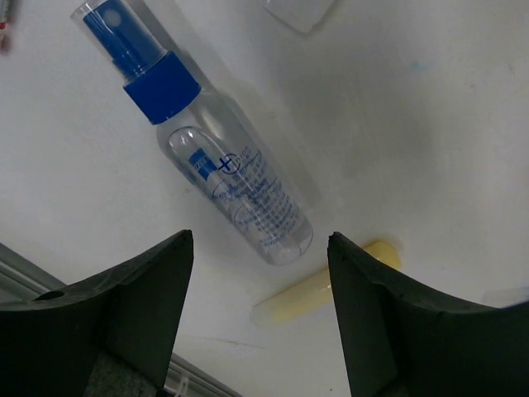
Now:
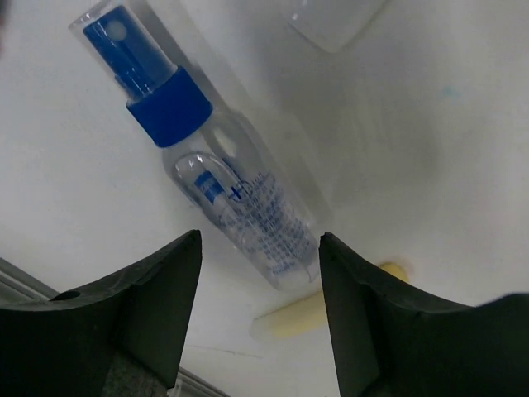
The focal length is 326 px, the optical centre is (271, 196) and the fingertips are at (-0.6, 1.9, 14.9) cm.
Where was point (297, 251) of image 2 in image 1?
[286, 223]
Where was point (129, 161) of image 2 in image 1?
[128, 146]
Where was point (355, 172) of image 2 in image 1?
[339, 149]
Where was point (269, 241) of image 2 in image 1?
[259, 212]
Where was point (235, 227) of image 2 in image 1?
[225, 199]
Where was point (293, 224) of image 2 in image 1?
[281, 197]
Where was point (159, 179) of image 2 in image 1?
[157, 163]
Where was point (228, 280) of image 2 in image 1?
[225, 265]
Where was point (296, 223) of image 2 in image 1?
[283, 196]
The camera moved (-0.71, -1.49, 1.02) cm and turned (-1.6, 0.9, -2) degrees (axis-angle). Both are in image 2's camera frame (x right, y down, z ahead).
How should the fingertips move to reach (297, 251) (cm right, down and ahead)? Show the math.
In image 1: (286, 223)
Lens distortion: small
Without the rotation = (286, 223) rotated by (1.6, -0.9, 2) degrees = (280, 214)
Shift in y = 214 - 251 = -37 px
Pixels from centre = 214 - 196 = 18 px
Depth = (focal length * move down - pixels from centre * move ahead) / shift = (326 * (-1.49) - 18 * 1.02) / (-37) = (-485.74 - 18.36) / (-37) = -504.1 / (-37) = 13.6 cm
Right of the camera = (x - centre x) * depth / focal length = (297 - 271) * 13.6 / 326 = 1.1 cm
Down from the camera = (y - centre y) * depth / focal length = (251 - 196) * 13.6 / 326 = 2.3 cm
Offset = (right, down, depth) - fingertips = (1.1, 2.3, 13.6) - (-0.6, 1.9, 14.9) = (1.7, 0.4, -1.3) cm
Between the fingers? yes
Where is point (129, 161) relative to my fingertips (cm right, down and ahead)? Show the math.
In image 1: (128, 146)
Lens distortion: small
Without the rotation = (128, 146) rotated by (1.6, -0.9, 2) degrees = (123, 131)
Shift in y = 131 - 161 = -30 px
Pixels from centre = 131 - 196 = -65 px
Depth = (focal length * move down - pixels from centre * move ahead) / shift = (326 * (-1.49) - (-65) * 1.02) / (-30) = (-485.74 - (-66.3)) / (-30) = -419.44 / (-30) = 14.0 cm
Right of the camera = (x - centre x) * depth / focal length = (129 - 271) * 14.0 / 326 = -6.1 cm
Down from the camera = (y - centre y) * depth / focal length = (161 - 196) * 14.0 / 326 = -1.5 cm
Offset = (right, down, depth) - fingertips = (-6.1, -1.5, 14.0) - (-0.6, 1.9, 14.9) = (-5.5, -3.4, -0.9) cm
Between the fingers? no
